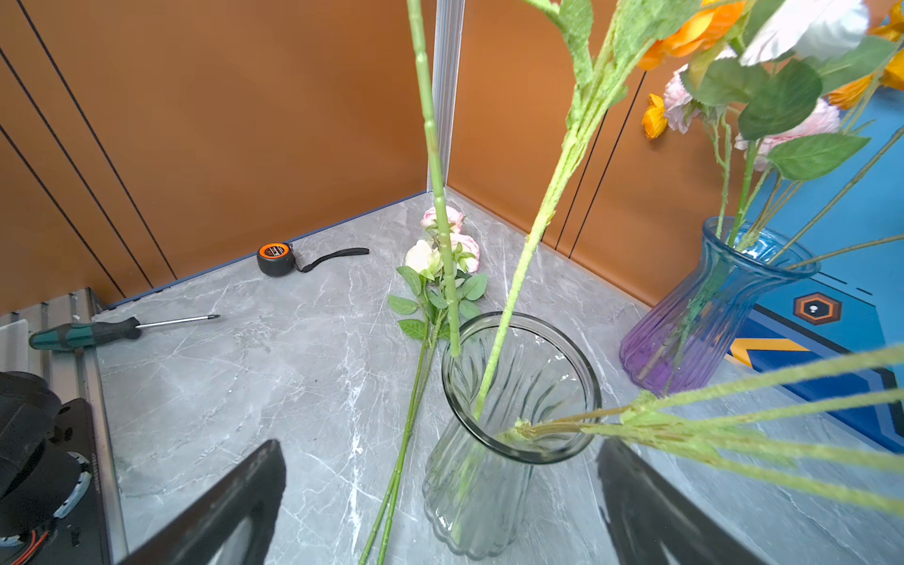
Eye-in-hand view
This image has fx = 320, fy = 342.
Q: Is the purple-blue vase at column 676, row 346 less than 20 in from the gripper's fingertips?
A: Yes
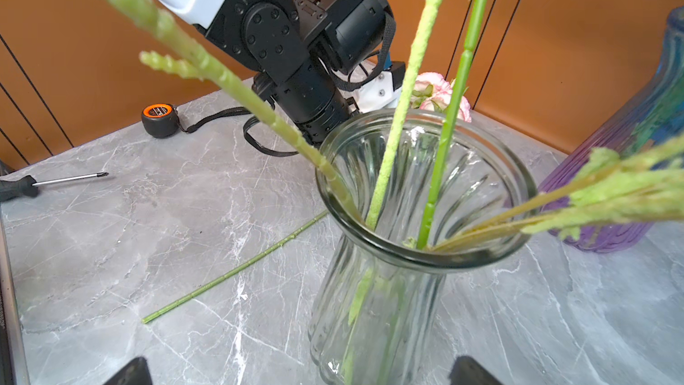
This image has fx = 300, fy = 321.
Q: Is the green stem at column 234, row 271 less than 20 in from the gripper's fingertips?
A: Yes
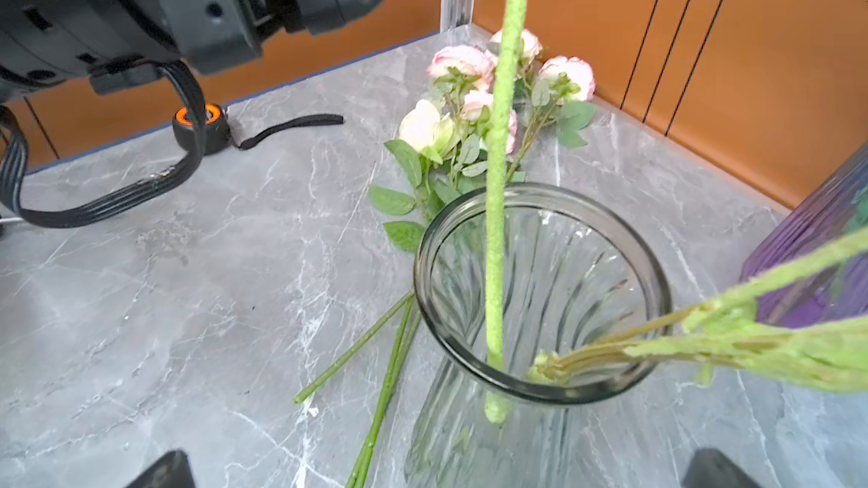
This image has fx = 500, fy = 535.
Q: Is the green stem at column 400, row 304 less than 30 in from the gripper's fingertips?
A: Yes
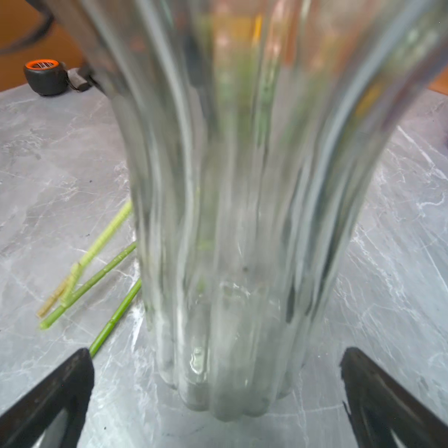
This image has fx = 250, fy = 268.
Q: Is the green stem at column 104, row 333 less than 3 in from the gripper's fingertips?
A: No
